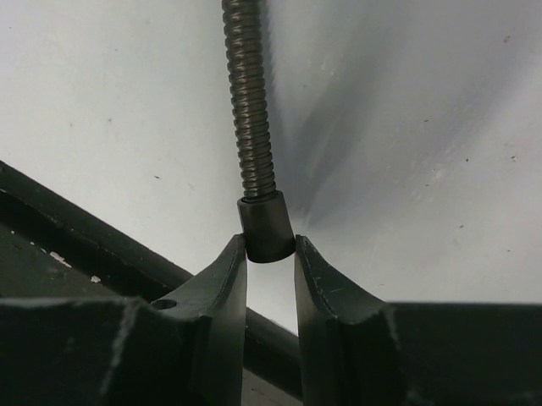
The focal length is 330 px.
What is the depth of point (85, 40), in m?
0.146
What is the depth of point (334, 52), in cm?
12.6
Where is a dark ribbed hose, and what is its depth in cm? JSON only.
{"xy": [241, 13], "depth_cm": 11.6}
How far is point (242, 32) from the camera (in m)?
0.117
